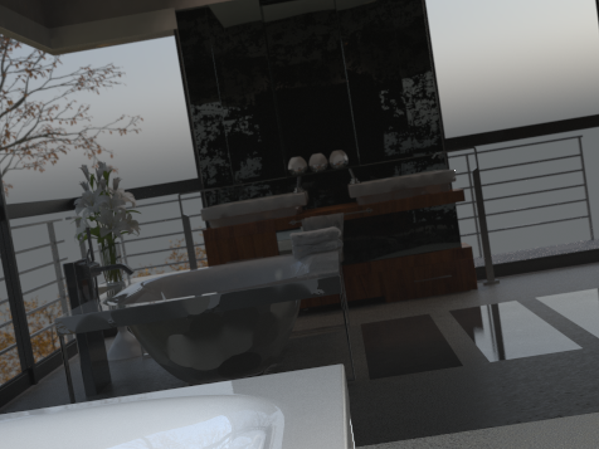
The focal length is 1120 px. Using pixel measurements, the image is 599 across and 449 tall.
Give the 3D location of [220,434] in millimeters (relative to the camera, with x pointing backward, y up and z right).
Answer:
(-2414, -459, -172)

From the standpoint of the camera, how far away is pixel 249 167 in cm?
386

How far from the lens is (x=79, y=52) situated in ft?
12.7

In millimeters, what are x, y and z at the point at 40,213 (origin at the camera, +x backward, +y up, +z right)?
(-3895, 39, -903)

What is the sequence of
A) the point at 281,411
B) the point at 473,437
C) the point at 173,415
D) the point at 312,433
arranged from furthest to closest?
the point at 473,437, the point at 173,415, the point at 281,411, the point at 312,433

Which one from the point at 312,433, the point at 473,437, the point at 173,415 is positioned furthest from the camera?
the point at 473,437

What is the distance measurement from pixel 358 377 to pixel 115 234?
3.23 ft

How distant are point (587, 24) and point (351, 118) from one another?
85cm

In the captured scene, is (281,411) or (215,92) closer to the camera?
(281,411)

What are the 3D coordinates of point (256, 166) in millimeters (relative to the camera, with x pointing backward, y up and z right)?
(-3863, 198, -150)

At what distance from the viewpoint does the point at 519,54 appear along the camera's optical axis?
3817mm

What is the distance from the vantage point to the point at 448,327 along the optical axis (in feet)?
12.7

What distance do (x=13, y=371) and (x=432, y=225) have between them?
1561 millimetres

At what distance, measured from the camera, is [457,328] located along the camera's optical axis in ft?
12.7

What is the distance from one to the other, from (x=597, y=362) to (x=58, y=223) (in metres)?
1.93

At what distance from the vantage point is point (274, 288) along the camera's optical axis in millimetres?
3880

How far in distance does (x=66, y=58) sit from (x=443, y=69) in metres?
1.29

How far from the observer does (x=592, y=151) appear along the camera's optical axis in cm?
382

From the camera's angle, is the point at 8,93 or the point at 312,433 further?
the point at 8,93

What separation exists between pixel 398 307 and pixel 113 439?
1.55m

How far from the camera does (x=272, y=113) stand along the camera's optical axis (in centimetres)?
385

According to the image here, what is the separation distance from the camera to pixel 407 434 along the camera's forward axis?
389 cm

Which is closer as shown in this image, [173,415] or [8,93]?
[173,415]
